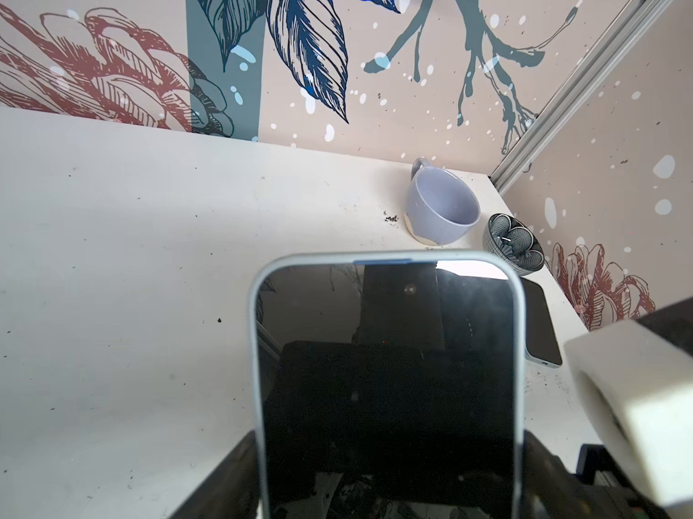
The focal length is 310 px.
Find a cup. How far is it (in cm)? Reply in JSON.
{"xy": [430, 226], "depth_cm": 45.3}
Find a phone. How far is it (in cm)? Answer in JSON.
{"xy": [350, 487], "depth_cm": 8.1}
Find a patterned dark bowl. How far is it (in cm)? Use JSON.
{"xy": [509, 239], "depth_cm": 56.7}
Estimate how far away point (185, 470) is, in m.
0.239
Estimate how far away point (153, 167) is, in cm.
37.1
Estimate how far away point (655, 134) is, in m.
0.522
